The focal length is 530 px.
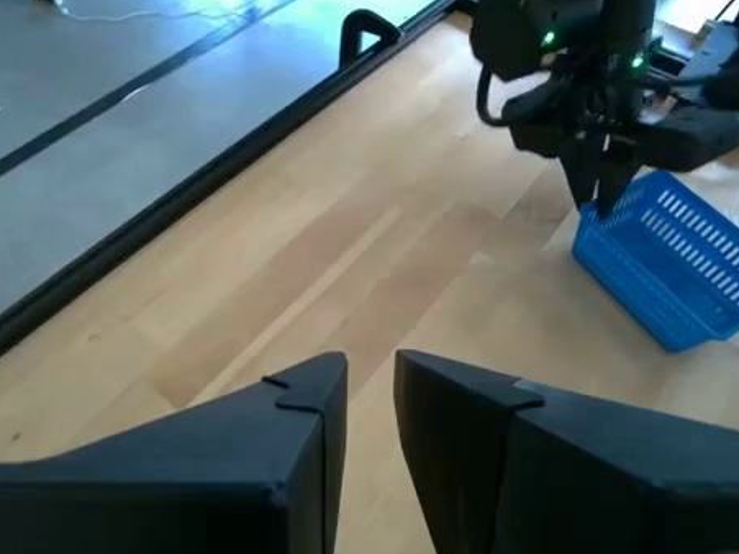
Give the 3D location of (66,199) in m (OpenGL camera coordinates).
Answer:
(-0.890, 0.229, -1.476)

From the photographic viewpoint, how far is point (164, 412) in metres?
0.385

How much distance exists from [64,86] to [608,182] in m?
1.920

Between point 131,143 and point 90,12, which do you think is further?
point 90,12

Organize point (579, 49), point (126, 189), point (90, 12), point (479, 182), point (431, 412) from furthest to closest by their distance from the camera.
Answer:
1. point (90, 12)
2. point (126, 189)
3. point (479, 182)
4. point (579, 49)
5. point (431, 412)

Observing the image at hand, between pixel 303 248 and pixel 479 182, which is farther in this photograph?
pixel 479 182

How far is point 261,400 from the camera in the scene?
71 mm

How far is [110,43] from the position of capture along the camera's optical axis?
1.951 metres

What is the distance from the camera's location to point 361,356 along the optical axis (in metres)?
0.438

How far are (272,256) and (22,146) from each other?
1.536 metres

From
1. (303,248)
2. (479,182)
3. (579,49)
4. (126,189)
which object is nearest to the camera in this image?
(579,49)

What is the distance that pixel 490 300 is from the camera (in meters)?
0.489

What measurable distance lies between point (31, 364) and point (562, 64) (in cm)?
46.8

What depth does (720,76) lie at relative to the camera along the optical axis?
600 mm

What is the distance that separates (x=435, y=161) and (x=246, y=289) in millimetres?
260

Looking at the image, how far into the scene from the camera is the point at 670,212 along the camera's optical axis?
1.750ft

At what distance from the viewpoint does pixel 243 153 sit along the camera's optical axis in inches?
21.27

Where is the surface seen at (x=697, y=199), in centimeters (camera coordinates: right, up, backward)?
(29.7, 7.1, -51.5)

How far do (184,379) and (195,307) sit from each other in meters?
0.067

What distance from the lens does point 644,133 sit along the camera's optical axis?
421mm

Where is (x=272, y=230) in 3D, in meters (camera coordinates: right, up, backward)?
(-0.093, 0.044, -0.504)

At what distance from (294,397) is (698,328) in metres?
0.456

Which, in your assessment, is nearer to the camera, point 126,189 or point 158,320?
point 158,320
